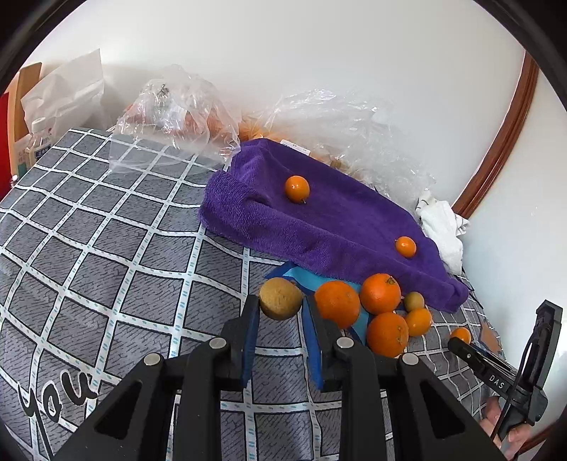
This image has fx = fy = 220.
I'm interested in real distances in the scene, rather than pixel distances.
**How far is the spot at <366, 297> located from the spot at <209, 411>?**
approximately 7.0 inches

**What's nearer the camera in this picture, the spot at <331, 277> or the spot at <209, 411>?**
the spot at <209, 411>

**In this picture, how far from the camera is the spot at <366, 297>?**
approximately 7.5 inches

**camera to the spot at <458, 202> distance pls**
approximately 22.6 inches

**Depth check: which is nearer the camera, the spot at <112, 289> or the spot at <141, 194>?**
the spot at <112, 289>

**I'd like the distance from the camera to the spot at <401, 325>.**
approximately 6.1 inches

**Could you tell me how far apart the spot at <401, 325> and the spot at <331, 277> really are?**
approximately 3.2 inches

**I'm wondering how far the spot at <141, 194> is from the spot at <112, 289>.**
approximately 4.2 inches

